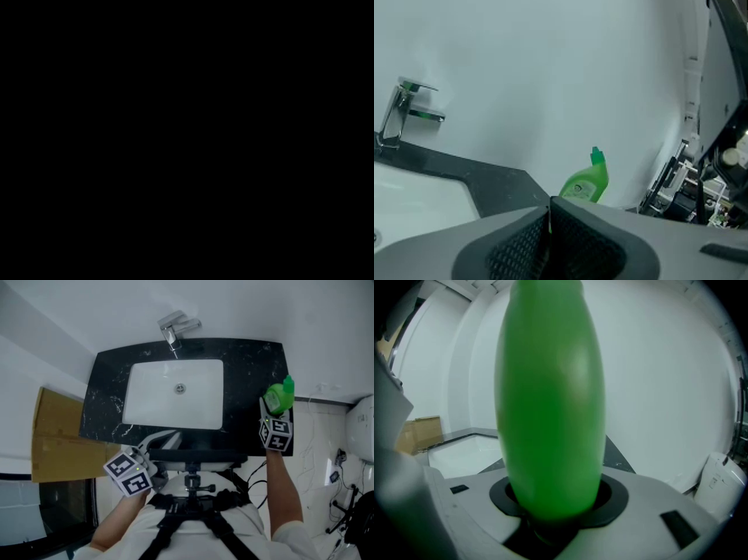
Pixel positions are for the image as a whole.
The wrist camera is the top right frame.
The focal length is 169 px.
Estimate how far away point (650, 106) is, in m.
1.460
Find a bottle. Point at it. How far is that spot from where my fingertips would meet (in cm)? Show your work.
Where the fingertips would meet: at (561, 194), depth ~ 11.0 cm
Bottle: at (587, 184), depth ~ 34.9 cm
Forward = object depth - fingertip depth = 34.9 - 11.0 = 23.9 cm
Right of the fingertips ~ 7.4 cm
Down from the fingertips ~ 9.4 cm
Total distance = sqrt(forward**2 + right**2 + down**2) = sqrt(23.9**2 + 7.4**2 + 9.4**2) = 26.7 cm
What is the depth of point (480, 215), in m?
0.313
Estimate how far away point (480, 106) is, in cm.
50.5
